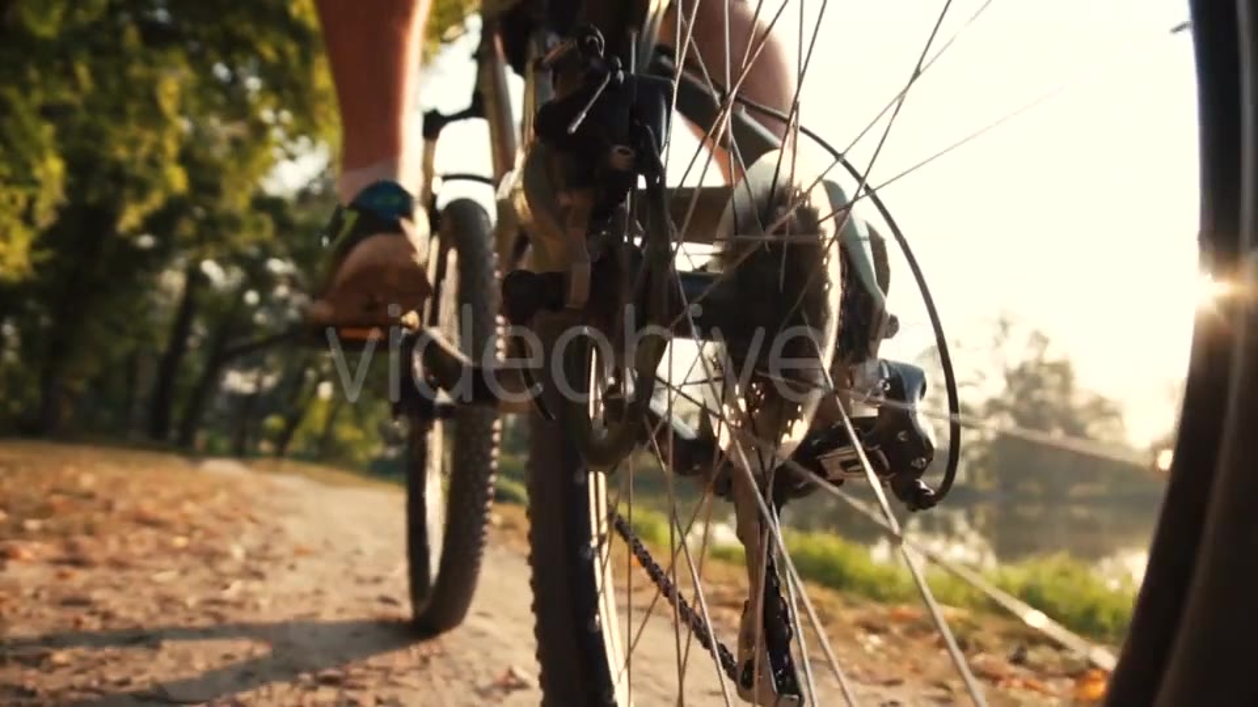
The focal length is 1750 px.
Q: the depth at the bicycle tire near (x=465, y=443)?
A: 269.5 cm.
